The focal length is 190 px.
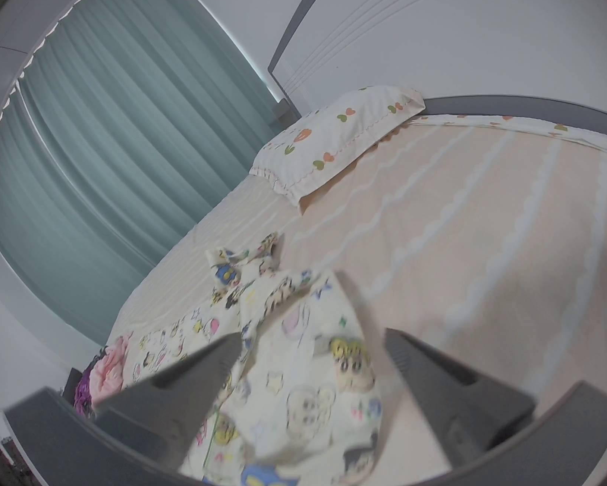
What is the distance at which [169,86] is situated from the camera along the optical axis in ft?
3.058

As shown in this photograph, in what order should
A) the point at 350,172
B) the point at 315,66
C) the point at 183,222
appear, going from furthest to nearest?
the point at 183,222, the point at 315,66, the point at 350,172

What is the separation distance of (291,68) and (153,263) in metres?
1.765

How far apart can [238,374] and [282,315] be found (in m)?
0.081

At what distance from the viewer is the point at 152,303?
61.7 centimetres

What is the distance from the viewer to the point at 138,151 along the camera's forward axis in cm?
104.8

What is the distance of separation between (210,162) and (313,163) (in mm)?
1248

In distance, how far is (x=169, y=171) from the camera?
1.199m

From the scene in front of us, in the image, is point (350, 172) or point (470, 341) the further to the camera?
point (350, 172)

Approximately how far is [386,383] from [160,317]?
60.1 centimetres

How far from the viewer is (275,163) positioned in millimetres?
447

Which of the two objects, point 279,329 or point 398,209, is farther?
point 398,209

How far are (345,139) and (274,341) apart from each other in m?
0.376

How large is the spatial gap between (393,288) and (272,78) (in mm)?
1369

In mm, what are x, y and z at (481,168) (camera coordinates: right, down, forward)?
(227, -94, 179)

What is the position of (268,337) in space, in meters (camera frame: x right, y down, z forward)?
(-0.035, 0.095, 0.181)

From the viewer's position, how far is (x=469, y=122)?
247 mm

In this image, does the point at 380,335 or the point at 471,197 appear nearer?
the point at 380,335

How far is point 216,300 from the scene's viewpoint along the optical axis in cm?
31.5

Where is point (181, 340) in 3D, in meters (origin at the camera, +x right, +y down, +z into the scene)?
(-0.230, 0.184, 0.305)

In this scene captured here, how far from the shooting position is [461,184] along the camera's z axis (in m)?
0.186

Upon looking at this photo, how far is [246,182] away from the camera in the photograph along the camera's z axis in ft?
3.148

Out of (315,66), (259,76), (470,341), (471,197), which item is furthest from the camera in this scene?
(259,76)
